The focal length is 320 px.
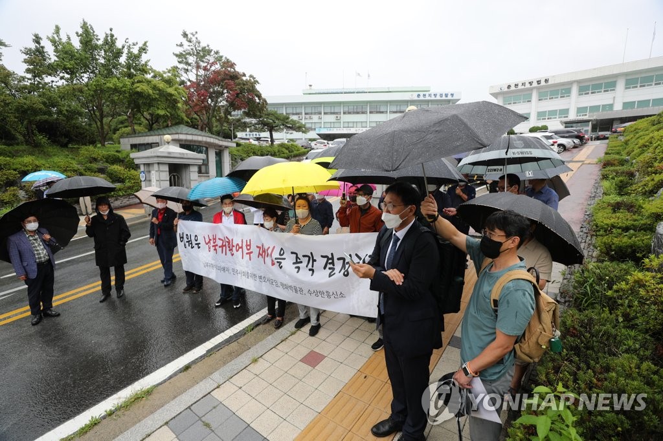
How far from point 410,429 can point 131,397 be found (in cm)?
300

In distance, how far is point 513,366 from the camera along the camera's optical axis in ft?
6.81

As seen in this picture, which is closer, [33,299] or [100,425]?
[100,425]

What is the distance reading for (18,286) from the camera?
6.98 m

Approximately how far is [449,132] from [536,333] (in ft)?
4.77

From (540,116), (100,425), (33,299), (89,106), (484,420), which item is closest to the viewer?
(484,420)

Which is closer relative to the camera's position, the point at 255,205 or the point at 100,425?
the point at 100,425

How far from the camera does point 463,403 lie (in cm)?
209

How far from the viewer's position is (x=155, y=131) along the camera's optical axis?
819 inches

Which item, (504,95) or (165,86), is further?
(504,95)

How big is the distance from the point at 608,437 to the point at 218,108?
101 feet

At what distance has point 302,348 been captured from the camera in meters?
4.16

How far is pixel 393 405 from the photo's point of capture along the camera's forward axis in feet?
9.09

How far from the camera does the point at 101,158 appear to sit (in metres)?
17.9

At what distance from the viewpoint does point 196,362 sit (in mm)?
4102

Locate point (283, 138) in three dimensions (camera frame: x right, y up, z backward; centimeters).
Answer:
(-1058, 1811, -6944)

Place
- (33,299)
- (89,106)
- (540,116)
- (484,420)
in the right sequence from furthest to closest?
(540,116) → (89,106) → (33,299) → (484,420)

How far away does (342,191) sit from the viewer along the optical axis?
707 centimetres

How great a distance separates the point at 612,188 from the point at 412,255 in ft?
27.6

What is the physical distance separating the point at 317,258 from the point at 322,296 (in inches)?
20.8

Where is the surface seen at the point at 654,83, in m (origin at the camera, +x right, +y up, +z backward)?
(43.68, 18.49, -42.75)

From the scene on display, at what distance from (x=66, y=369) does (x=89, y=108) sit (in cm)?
2377

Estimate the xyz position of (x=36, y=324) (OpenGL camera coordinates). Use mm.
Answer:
(-4829, -1712, -5184)
